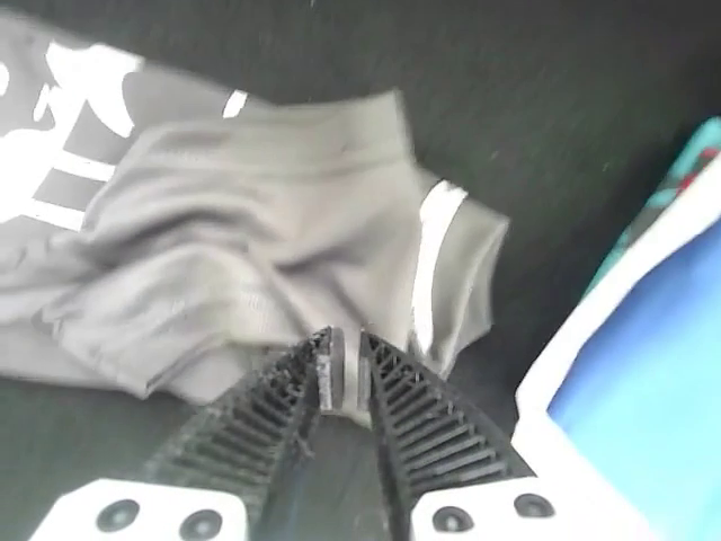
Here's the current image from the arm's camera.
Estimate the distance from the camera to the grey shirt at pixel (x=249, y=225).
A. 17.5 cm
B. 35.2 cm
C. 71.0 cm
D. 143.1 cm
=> A.
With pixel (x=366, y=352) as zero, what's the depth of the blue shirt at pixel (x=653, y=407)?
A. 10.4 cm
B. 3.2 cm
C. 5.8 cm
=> C.
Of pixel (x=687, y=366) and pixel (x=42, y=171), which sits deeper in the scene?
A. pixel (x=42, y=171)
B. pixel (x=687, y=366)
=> A.
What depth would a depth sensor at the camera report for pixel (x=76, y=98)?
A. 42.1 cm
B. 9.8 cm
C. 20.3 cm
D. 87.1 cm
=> C.
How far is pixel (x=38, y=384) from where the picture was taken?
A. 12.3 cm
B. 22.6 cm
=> B.
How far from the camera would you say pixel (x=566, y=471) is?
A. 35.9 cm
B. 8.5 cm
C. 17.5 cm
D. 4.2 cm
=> C.
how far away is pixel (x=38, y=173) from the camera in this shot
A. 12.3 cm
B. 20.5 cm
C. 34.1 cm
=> B.
